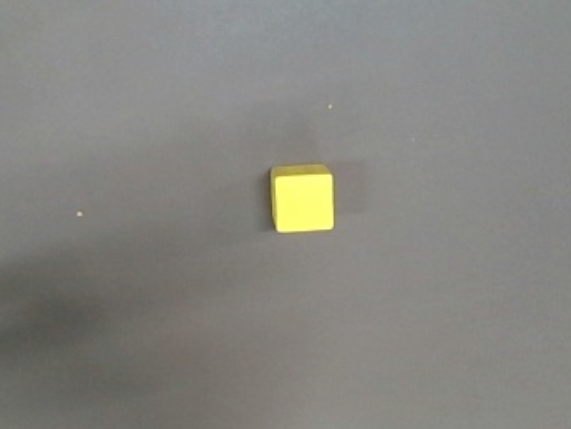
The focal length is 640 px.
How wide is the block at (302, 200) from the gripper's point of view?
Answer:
5.3 centimetres
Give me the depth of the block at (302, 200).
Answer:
54.5 centimetres
